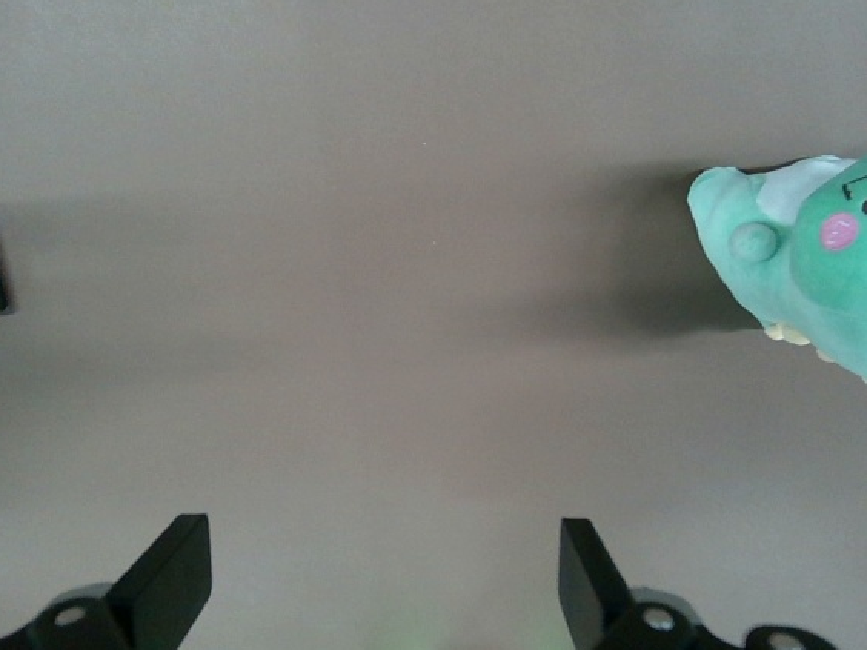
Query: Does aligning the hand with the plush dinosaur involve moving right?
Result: Yes
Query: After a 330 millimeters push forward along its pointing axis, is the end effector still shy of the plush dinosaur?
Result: No
